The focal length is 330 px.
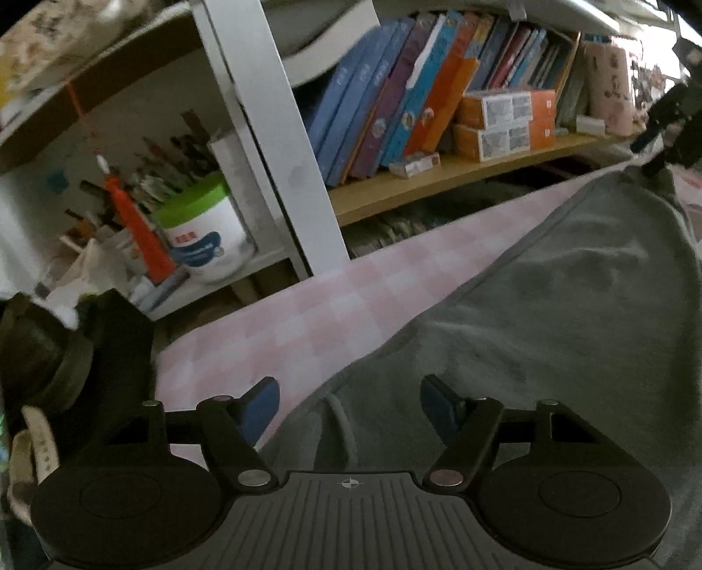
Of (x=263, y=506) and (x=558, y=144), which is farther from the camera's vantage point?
(x=558, y=144)

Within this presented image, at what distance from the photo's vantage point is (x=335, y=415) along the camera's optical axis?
177 millimetres

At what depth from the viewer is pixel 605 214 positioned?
0.837 ft

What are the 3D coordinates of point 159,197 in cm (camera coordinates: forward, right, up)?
(34.8, -24.3, 13.4)

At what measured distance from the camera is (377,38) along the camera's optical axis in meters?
0.28

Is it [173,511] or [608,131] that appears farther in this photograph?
[608,131]

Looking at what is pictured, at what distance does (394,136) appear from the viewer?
1.127 feet

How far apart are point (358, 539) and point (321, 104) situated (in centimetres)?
36.5

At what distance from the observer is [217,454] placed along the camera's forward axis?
0.214 feet

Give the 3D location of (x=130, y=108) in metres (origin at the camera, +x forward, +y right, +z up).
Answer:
(0.369, -0.356, 0.314)

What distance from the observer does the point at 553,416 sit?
0.07 metres

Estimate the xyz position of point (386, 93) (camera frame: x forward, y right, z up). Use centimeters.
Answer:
(31.4, 3.9, 23.7)

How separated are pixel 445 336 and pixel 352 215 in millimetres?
172

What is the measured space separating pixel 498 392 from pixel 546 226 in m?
0.19

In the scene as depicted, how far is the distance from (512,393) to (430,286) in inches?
4.83

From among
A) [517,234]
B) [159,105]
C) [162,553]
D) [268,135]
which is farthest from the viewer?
[159,105]

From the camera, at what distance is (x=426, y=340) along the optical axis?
0.665 feet

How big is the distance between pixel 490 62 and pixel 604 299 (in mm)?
339

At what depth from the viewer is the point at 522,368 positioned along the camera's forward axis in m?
0.17

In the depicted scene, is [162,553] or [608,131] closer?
[162,553]

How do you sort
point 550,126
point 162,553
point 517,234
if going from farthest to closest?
point 550,126, point 517,234, point 162,553

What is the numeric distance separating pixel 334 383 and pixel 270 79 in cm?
22.6

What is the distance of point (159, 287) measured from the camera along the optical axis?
1.179 ft
